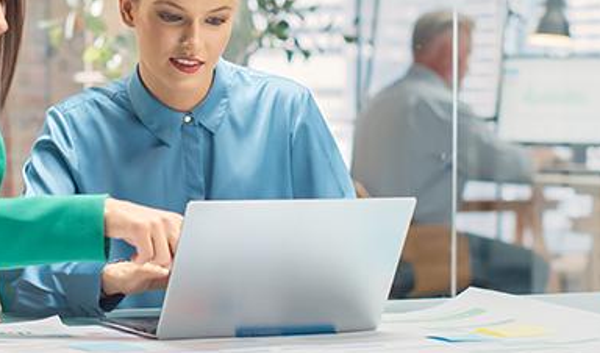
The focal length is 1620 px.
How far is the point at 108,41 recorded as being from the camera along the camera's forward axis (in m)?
4.29

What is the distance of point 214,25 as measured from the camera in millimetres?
2417

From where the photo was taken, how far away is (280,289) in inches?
72.9

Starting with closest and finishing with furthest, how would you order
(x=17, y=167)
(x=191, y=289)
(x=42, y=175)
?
1. (x=191, y=289)
2. (x=42, y=175)
3. (x=17, y=167)

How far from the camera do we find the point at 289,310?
189cm

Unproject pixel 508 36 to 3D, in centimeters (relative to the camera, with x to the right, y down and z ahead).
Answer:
(60, -40, 469)

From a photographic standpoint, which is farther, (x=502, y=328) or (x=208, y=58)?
(x=208, y=58)

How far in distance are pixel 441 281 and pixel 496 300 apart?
94.7 inches

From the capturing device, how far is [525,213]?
472 centimetres

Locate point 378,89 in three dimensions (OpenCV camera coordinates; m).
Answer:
(0.22, -0.24, 4.58)

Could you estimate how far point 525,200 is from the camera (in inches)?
185

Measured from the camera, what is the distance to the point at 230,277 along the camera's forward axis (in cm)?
181

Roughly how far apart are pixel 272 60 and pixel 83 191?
2.17m

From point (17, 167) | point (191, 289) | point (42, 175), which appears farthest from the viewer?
point (17, 167)

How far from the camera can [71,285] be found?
2152mm

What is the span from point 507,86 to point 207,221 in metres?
3.04

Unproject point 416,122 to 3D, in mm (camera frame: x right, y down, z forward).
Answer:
(326, -152, 4578)

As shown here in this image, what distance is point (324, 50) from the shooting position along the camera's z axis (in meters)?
4.51

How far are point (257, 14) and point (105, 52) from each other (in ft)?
1.40

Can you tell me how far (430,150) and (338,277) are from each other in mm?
2741

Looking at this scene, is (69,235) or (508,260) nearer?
(69,235)

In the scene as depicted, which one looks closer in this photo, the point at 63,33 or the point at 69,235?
the point at 69,235

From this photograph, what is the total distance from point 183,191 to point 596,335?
0.67 m
